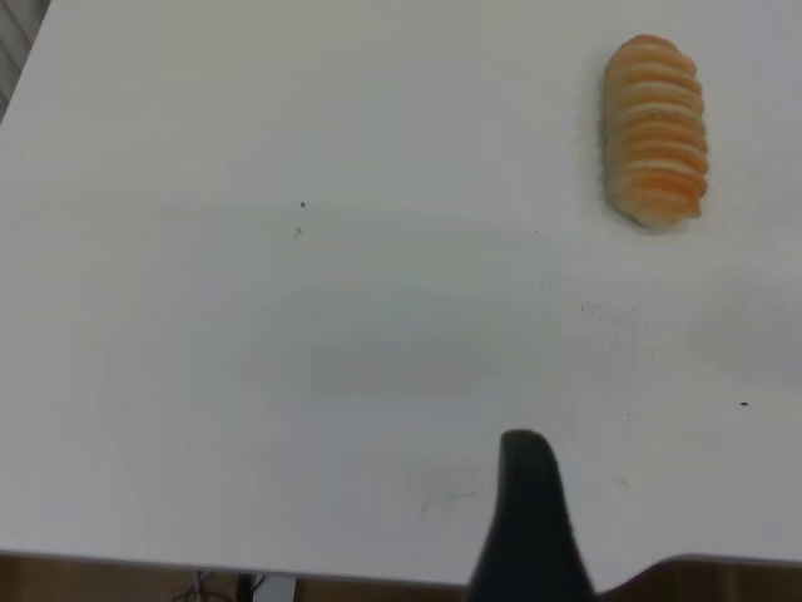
The bread at <656, 144>: how wide (centimeters)? Roughly is fine.
Answer: 6
What's the range from the camera to the bread at <656, 144> (centimeters)? Roughly is fine.
Answer: 48
